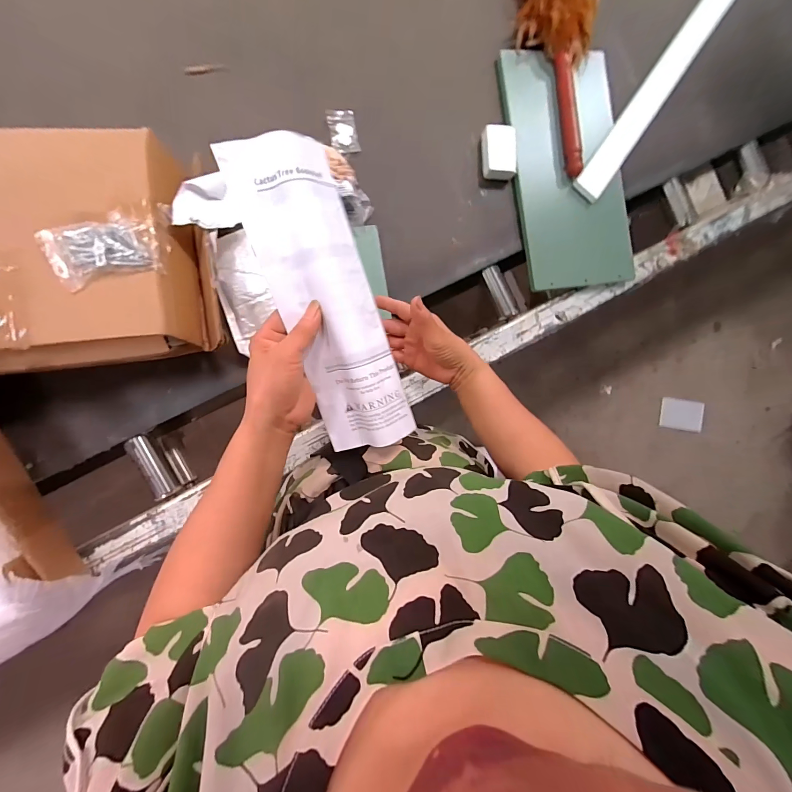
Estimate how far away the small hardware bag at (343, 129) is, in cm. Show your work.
Endpoints: (339, 109), (348, 155)
Physical span ≈ 7.0 cm
Apparent span = sqrt((348 - 339)^2 + (155 - 109)^2) = 47 px
Focal length ≈ 350 px
Depth = focal length * physical span / apparent span = 350 * 7.0 / 47 = 52.1 cm
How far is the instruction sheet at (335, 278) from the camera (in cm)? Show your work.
Endpoints: (263, 134), (384, 446)
Physical span ≈ 31.2 cm
Apparent span = sqrt((384 - 263)^2 + (446 - 134)^2) = 335 px
Depth = focal length * physical span / apparent span = 350 * 31.2 / 335 = 32.6 cm
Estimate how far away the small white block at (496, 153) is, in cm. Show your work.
Endpoints: (498, 124), (498, 181)
Physical span ≈ 8.9 cm
Apparent span = 181 - 124 = 57 px
Depth = focal length * physical span / apparent span = 350 * 8.9 / 57 = 54.6 cm
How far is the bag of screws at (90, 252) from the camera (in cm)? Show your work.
Endpoints: (47, 261), (162, 232)
Physical span ≈ 12.7 cm
Apparent span = sqrt((162 - 47)^2 + (261 - 232)^2) = 119 px
Depth = focal length * physical span / apparent span = 350 * 12.7 / 119 = 37.4 cm
